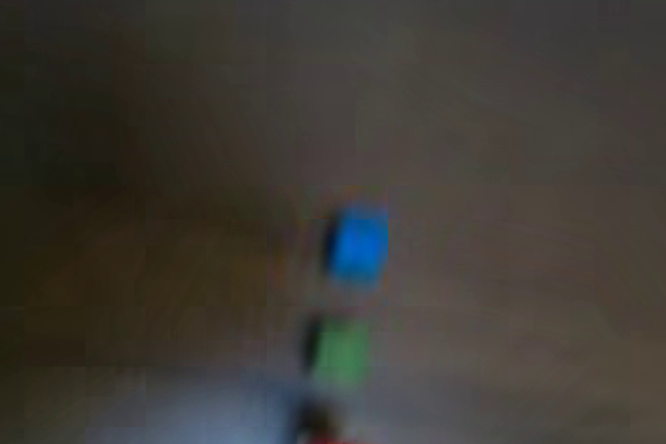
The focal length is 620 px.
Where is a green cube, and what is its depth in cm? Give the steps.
Pixel: (343, 337)
Edges: (339, 320), (339, 386)
Span in pixels = 386 - 320 = 66 px
Real span ≈ 3.9 cm
Distance = focal length × real span / span in pixels = 620 × 3.9 / 66 = 36.6 cm
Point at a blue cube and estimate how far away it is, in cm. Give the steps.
Pixel: (356, 248)
Edges: (328, 245), (385, 245)
Span in pixels = 385 - 328 = 57 px
Real span ≈ 3.3 cm
Distance = focal length × real span / span in pixels = 620 × 3.3 / 57 = 35.9 cm
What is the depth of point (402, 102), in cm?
39.8
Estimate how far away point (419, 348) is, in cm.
37.9
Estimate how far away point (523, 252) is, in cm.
41.2
